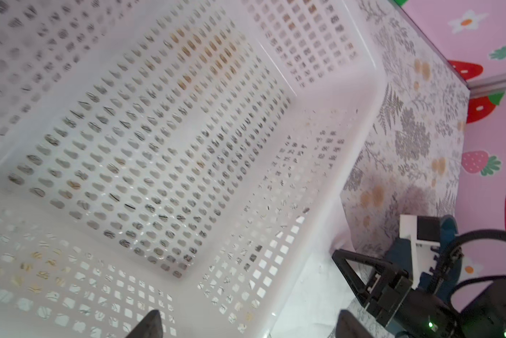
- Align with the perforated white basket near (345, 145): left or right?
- From what I can see, right.
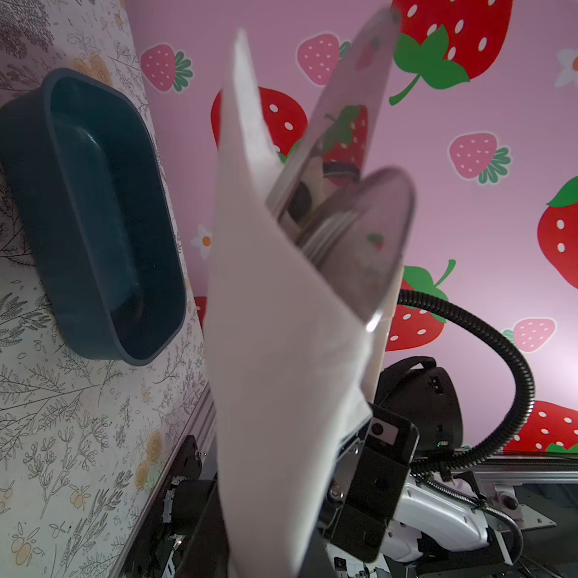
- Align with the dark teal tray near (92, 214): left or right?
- From what I can see, left.
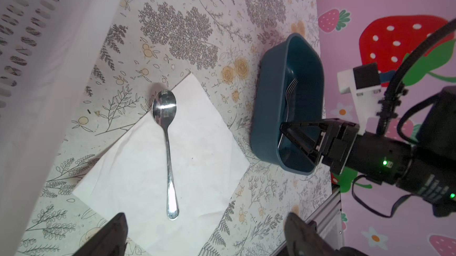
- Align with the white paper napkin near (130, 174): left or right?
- From what I can see, left.
